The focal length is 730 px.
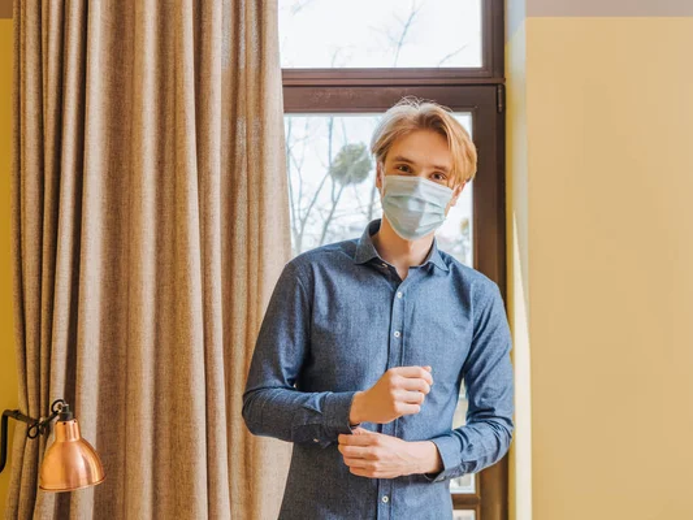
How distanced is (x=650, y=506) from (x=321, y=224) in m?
1.16

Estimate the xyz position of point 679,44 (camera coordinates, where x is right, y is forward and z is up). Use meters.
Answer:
(0.85, 1.84, 0.55)

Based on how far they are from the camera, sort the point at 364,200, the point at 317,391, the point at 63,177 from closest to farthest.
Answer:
the point at 317,391 < the point at 63,177 < the point at 364,200

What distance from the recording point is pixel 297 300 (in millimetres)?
1252

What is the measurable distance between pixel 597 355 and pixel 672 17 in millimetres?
882

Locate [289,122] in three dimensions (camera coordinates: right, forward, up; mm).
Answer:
(-167, 2122, 401)

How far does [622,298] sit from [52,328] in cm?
143

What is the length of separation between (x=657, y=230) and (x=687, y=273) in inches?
5.2

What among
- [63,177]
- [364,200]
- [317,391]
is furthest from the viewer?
[364,200]

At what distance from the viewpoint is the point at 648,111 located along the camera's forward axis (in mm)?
1836

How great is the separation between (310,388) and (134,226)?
79 centimetres

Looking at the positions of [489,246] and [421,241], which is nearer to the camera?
[421,241]

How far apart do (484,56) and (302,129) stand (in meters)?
0.57

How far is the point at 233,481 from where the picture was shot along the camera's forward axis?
6.22ft

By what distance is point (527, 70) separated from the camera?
1848mm

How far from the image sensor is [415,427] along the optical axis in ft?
4.06

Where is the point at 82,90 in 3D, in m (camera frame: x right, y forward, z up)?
(-0.68, 1.86, 0.43)

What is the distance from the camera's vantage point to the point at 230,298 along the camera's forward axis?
1.90m

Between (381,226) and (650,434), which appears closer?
(381,226)

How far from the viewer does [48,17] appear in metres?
1.84

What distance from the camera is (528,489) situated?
1869 millimetres

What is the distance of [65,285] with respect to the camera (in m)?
1.81
